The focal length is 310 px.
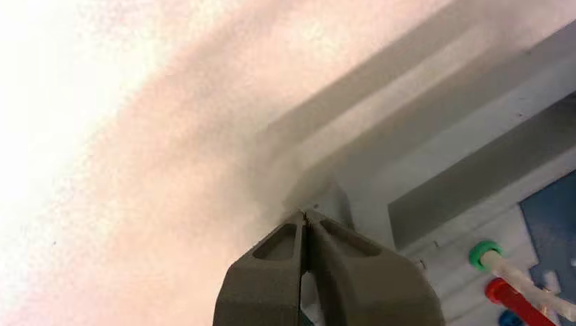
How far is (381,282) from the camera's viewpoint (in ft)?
0.25

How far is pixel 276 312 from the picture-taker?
0.224 feet

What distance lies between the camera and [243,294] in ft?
0.23

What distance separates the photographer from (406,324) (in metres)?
0.07

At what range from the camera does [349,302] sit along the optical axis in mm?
73

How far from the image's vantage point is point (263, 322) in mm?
68

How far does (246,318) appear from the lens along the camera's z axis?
0.223ft

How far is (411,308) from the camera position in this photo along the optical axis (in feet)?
0.23

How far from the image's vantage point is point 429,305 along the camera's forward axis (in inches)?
2.73
